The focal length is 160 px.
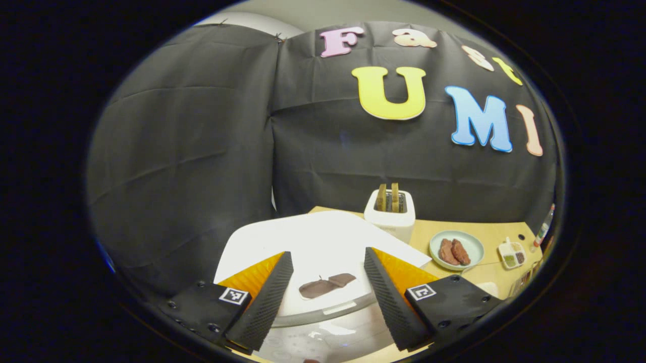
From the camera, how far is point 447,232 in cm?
45.7

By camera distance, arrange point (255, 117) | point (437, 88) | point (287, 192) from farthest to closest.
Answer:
point (287, 192) → point (255, 117) → point (437, 88)

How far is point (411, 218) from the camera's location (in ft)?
1.139

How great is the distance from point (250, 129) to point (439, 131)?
3.021ft

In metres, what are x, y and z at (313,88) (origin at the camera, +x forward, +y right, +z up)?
(0.691, -0.061, 0.549)

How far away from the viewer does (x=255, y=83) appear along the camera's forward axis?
69.9 cm

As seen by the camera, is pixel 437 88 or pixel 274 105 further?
pixel 274 105

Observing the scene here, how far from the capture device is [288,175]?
89.2 cm

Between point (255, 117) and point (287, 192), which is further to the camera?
point (287, 192)

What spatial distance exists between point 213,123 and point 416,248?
1042mm

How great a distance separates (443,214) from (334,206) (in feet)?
1.839

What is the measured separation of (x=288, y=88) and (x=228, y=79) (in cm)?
35.5

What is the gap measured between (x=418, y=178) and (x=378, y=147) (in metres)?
0.234

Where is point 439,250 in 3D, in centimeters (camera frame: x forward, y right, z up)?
(39.3, 38.1, -25.3)

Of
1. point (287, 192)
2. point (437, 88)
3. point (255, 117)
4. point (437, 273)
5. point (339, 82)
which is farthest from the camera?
point (287, 192)

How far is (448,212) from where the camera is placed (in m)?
0.580

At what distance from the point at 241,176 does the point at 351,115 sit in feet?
2.120

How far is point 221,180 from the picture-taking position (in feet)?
2.242

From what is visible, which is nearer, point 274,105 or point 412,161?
point 412,161

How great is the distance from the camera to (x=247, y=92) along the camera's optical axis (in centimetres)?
67.7

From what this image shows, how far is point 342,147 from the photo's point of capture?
2.371ft

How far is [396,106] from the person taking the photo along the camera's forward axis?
56.7cm

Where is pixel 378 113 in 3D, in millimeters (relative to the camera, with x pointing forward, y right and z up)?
(611, 233, 344)
